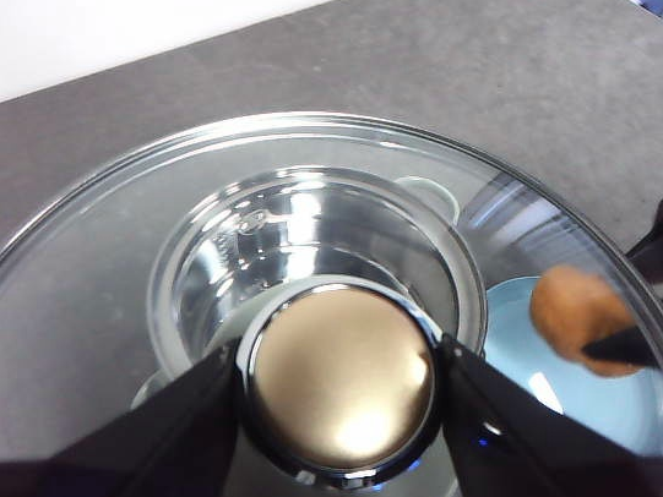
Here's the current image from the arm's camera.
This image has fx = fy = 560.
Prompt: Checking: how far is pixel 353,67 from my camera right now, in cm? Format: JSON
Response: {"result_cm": 76.3}

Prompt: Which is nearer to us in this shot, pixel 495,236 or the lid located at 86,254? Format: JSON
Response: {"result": "pixel 495,236"}

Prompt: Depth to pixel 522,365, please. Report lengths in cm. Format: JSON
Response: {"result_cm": 50.4}

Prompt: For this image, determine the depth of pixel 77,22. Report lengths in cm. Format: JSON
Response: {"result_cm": 67.9}

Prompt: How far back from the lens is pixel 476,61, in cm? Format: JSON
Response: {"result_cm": 79.1}

